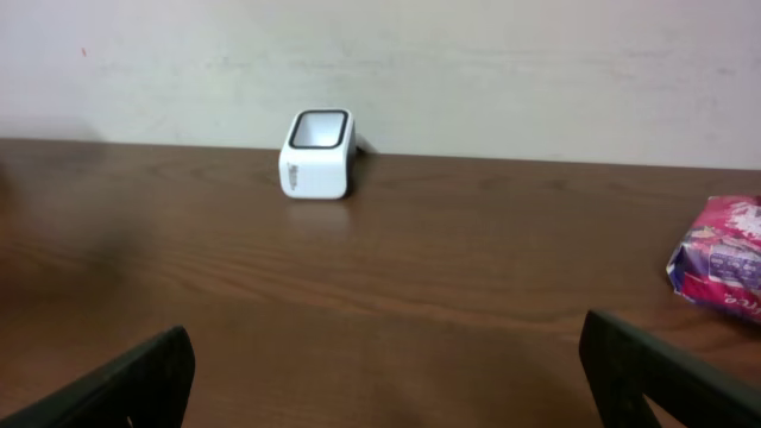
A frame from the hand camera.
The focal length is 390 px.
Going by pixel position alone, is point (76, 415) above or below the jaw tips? Below.
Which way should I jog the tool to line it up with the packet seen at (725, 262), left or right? Right.
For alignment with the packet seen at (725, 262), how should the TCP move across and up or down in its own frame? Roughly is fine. 27 cm to the right, 9 cm down.
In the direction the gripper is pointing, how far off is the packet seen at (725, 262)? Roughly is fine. Approximately 18 cm.
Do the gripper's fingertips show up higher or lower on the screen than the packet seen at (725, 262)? Lower.
